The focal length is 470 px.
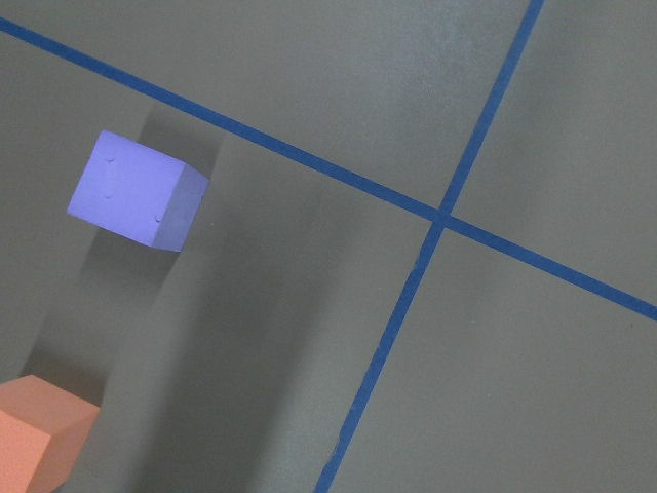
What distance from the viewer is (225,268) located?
1.192ft

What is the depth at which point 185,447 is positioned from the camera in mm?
356

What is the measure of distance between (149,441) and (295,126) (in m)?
0.264

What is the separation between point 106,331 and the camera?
36.2cm

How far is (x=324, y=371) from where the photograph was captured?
0.357 metres

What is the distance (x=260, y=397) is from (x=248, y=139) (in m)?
0.198

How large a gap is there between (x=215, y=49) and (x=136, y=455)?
31.8 centimetres

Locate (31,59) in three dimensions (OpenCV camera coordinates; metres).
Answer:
(-0.237, -0.148, 0.375)

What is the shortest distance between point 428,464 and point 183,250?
0.806 ft

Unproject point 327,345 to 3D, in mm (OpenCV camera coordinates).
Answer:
(0, 76, 359)

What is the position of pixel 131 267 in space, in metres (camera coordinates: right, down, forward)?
(-0.151, 0.018, 0.364)

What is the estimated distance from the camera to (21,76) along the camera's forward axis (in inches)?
14.74

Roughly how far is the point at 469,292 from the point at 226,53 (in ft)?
0.868

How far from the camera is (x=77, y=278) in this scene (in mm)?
364

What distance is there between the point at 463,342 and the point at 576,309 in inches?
3.50

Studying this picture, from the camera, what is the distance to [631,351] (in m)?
0.355

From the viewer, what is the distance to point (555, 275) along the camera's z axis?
359mm

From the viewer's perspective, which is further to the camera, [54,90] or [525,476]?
[54,90]

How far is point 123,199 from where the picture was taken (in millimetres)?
307
